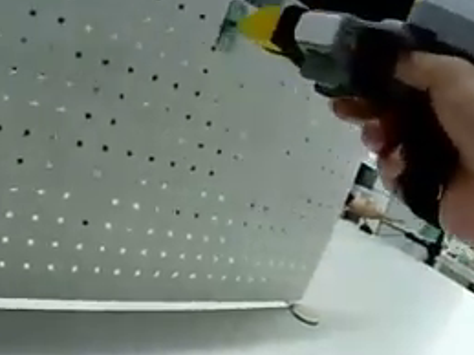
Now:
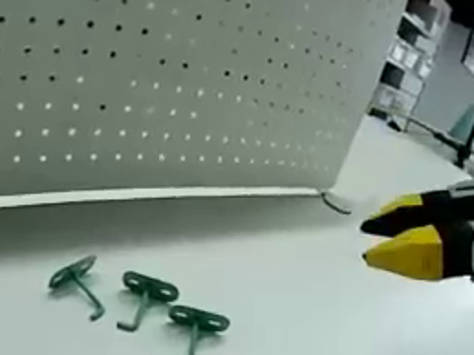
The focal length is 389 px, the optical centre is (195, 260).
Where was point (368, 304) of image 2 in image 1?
out of view
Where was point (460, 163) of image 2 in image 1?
[431, 261]
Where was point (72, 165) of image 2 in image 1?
[53, 275]
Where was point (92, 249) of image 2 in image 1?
out of view
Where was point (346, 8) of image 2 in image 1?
[321, 127]
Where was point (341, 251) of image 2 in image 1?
out of view
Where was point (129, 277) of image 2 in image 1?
out of view
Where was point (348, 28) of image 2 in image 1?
[321, 146]
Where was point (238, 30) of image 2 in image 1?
[217, 152]
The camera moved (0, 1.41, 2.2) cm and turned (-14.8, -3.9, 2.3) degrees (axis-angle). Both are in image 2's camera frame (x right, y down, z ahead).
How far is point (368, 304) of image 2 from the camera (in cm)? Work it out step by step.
Match in image 1: out of view, so can't triangulate
Depth ≈ 37.4 cm
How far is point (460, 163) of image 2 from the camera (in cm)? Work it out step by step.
Match in image 1: (431, 261)
Lens distortion: too large to triangulate
Depth ≈ 171.7 cm
